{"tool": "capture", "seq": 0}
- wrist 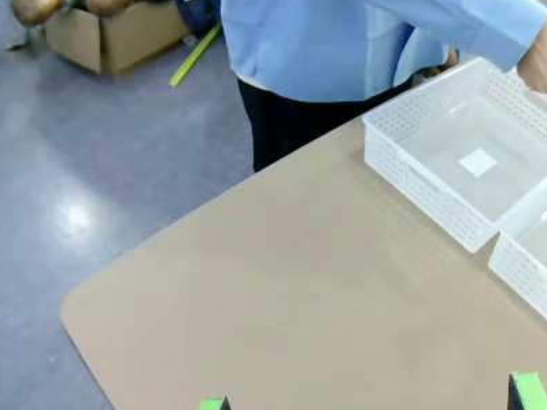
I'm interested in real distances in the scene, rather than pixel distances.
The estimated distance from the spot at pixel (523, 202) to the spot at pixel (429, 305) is 6.4 in.
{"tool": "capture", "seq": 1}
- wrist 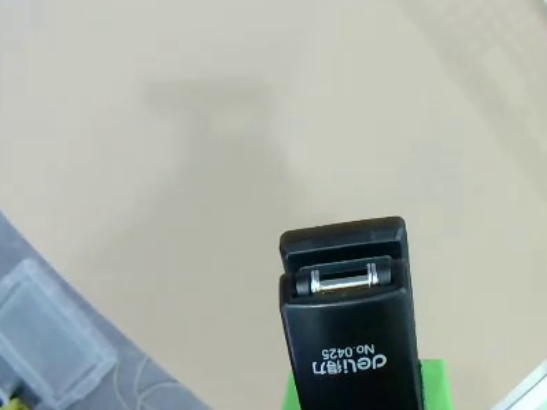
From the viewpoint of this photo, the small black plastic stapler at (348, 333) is 4.2 in away.
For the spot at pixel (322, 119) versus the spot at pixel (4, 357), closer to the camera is the spot at pixel (322, 119).
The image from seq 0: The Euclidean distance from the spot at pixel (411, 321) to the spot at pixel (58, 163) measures 70.5 in.
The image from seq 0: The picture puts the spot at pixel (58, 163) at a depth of 76.2 in.
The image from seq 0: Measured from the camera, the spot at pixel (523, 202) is 20.5 in away.
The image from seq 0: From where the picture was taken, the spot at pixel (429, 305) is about 20.6 in away.
